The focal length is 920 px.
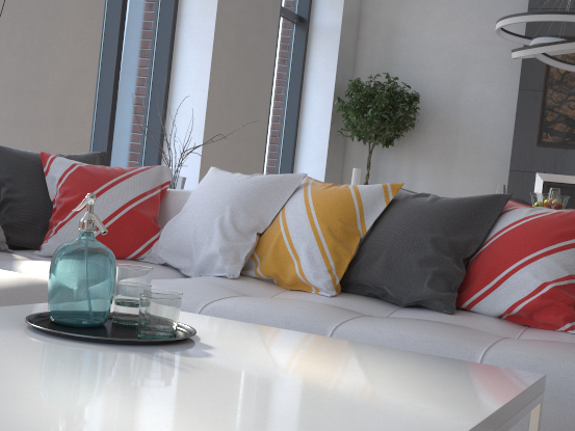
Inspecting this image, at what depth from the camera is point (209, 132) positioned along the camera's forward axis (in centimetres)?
693

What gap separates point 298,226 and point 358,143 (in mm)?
6165

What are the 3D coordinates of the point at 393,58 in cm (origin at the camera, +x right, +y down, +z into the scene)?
(105, -156, 914)

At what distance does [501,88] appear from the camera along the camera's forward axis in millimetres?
8655

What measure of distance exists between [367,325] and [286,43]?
672cm

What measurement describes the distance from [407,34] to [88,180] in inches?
239

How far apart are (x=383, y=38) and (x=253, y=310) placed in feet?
22.8

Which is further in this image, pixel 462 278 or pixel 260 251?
pixel 260 251

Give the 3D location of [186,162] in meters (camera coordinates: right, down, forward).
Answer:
(-0.75, -0.40, 6.92)

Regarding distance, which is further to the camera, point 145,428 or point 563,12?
point 563,12

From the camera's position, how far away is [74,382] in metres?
1.34

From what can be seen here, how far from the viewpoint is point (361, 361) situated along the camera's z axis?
5.78 feet

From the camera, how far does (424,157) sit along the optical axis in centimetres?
897

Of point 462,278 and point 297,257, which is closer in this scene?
point 462,278

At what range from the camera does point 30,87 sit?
518 centimetres

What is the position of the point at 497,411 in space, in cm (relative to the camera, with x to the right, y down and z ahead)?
(33, 31, 145)

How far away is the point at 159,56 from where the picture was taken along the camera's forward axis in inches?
275

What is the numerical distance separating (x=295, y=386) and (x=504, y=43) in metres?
7.72

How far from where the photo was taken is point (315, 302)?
2.79m

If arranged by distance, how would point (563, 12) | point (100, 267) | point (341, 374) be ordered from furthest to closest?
point (563, 12) > point (100, 267) > point (341, 374)

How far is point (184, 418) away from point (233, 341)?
0.65 m

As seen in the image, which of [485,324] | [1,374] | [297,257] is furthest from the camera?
[297,257]

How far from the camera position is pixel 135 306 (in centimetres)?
189
